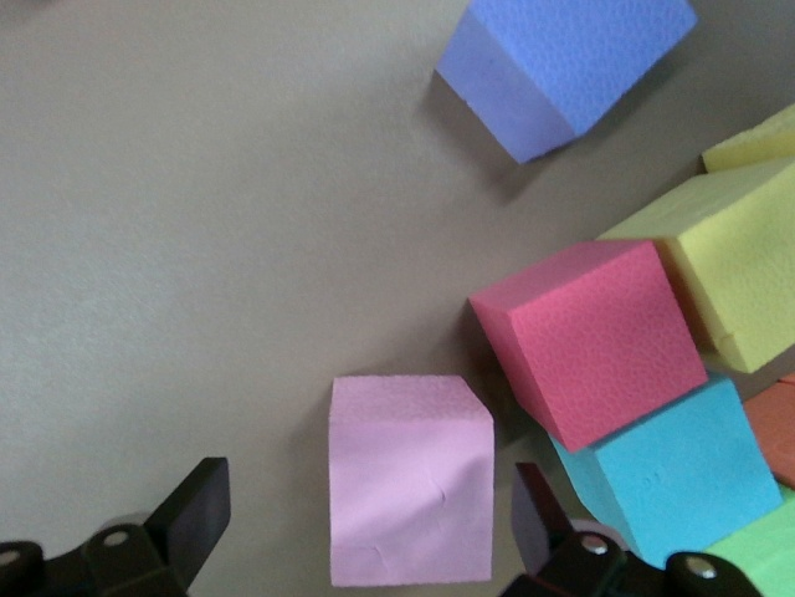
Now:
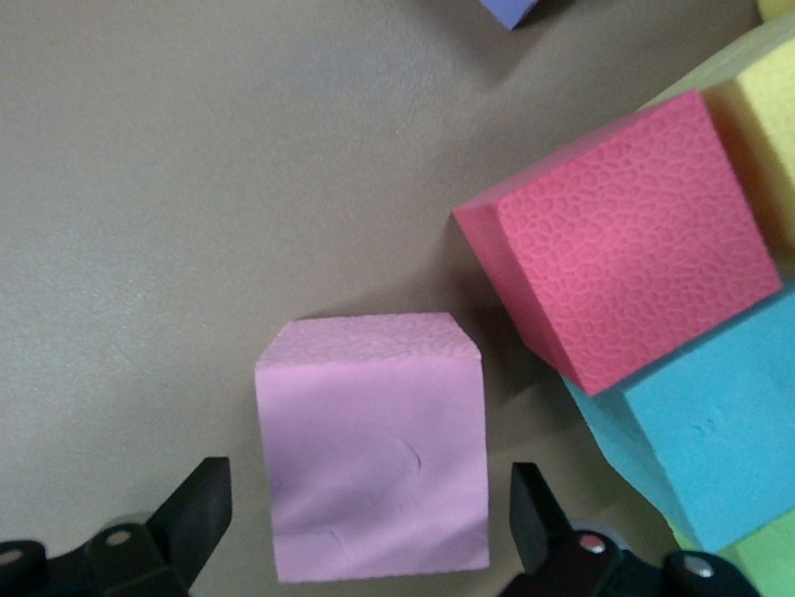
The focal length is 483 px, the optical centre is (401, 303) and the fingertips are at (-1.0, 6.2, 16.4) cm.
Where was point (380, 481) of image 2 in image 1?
[414, 511]
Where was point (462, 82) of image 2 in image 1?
[481, 200]
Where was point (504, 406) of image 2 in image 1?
[503, 450]
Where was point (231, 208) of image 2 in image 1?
[294, 283]
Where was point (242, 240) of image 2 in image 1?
[301, 310]
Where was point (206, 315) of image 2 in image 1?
[269, 367]
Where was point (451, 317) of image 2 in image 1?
[464, 381]
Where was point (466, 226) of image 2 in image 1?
[479, 313]
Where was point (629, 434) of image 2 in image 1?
[597, 482]
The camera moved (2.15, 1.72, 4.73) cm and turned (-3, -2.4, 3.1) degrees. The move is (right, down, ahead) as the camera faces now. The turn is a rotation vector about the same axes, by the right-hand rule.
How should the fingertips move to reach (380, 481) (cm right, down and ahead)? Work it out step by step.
Same point in image 1: (414, 511)
Lens distortion: small
Corrected for the turn = (414, 511) rotated by (3, 2.4, -3.1) degrees = (444, 481)
Parallax in x = 444 − 380 = 64 px
Pixels from centre = 444 − 401 = 43 px
Depth = (focal length × move right − pixels from centre × move ahead) / parallax = (483 × 2.15 − 43 × 4.73) / 64 = (1038.45 − 203.39) / 64 = 835.06 / 64 = 13.0 cm
Right of the camera = (x − centre x) × depth / focal length = (380 − 401) × 13.0 / 483 = -0.6 cm
Down from the camera = (y − centre y) × depth / focal length = (481 − 303) × 13.0 / 483 = 4.8 cm
From the fingertips = (right, down, depth) − fingertips = (-0.6, 4.8, 13.0) − (-1.0, 6.2, 16.4) = (0.4, -1.4, -3.4) cm
Between the fingers? maybe
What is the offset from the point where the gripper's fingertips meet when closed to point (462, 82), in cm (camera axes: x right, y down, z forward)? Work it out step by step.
Same point in image 1: (481, 200)
Lens distortion: small
Corrected for the turn = (481, 200) rotated by (3, 2.4, -3.1) degrees = (497, 167)
Parallax in y = 167 − 82 = 85 px
Pixels from centre = 167 − 303 = -136 px
Depth = (focal length × move down − pixels from centre × move ahead) / parallax = (483 × 1.72 − (-136) × 4.73) / 85 = (830.76 − (-643.28)) / 85 = 1474.04 / 85 = 17.3 cm
Right of the camera = (x − centre x) × depth / focal length = (462 − 401) × 17.3 / 483 = 2.2 cm
Down from the camera = (y − centre y) × depth / focal length = (82 − 303) × 17.3 / 483 = -7.9 cm
From the fingertips = (right, down, depth) − fingertips = (2.2, -7.9, 17.3) − (-1.0, 6.2, 16.4) = (3.2, -14.1, 0.9) cm
Between the fingers? no
